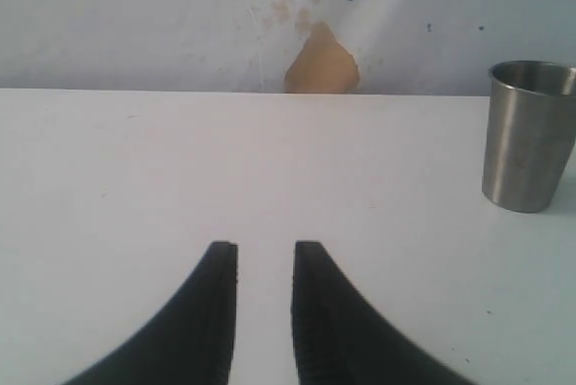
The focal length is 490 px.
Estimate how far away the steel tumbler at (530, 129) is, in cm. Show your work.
True size ~ 14.1 cm
Edges: (525, 212), (535, 60)
Size in the image = sqrt((535 - 525)**2 + (212 - 60)**2) = 152 px
Distance from the camera = focal length * true size / size in the image = 490 * 14.1 / 152 = 45.5 cm
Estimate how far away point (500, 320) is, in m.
0.340
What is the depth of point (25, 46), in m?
0.759
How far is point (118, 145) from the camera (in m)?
0.589
